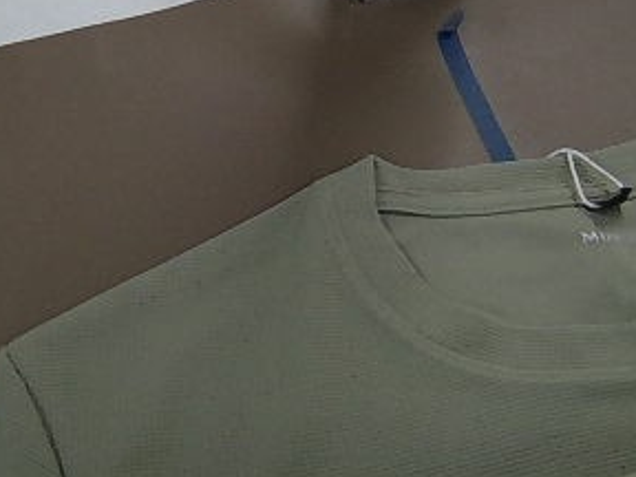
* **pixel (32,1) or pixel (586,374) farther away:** pixel (32,1)
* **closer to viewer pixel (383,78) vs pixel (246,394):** pixel (246,394)
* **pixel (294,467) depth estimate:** 36.6 centimetres
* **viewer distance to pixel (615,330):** 39.4 centimetres
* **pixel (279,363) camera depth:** 38.8 centimetres
